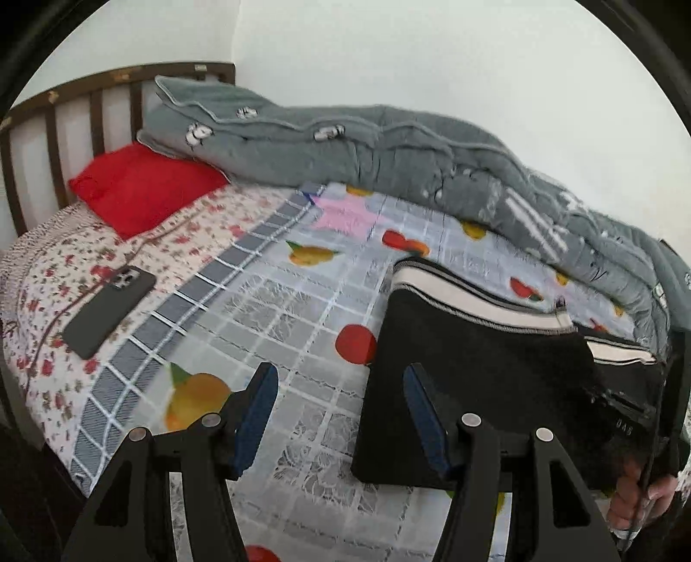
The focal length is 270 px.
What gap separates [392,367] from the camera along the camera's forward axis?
8.91 inches

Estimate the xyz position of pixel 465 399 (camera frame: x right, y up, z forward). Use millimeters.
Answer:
(115, -90, 214)

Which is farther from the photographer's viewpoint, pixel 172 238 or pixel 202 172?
pixel 202 172

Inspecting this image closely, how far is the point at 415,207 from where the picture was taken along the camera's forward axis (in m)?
0.49

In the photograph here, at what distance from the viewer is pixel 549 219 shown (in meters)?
0.41

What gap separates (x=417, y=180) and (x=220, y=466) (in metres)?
0.55

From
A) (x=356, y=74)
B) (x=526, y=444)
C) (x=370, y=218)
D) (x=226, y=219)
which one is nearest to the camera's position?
(x=526, y=444)

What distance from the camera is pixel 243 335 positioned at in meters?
0.24

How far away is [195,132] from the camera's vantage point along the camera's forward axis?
427mm

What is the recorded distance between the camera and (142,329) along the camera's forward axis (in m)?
0.22

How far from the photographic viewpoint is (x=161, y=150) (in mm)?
459

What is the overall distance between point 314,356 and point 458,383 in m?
0.14

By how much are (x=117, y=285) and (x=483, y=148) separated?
26.82 inches

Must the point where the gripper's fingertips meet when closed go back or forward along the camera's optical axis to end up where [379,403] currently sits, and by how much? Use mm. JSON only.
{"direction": "forward", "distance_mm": 72}

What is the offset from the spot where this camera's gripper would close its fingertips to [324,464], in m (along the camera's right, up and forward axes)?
(-0.011, -0.085, 0.039)

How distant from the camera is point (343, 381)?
0.23m

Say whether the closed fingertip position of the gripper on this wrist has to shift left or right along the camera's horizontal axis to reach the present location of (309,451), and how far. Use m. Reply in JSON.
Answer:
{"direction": "left", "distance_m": 0.023}

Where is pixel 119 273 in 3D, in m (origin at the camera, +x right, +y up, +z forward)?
(-0.303, 0.037, 0.271)

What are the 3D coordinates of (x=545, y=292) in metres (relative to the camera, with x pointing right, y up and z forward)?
(0.398, 0.017, 0.407)

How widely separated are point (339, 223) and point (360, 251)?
0.09 meters

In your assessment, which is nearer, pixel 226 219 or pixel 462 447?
pixel 462 447

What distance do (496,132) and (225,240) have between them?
77.7 centimetres

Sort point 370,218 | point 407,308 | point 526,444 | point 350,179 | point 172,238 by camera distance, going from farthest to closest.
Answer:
point 350,179 → point 370,218 → point 172,238 → point 407,308 → point 526,444

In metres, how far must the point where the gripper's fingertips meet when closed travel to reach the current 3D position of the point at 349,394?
0.10

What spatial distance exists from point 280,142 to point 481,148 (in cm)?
42.2

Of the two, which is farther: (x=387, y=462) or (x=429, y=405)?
(x=387, y=462)

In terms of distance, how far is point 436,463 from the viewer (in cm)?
6.8
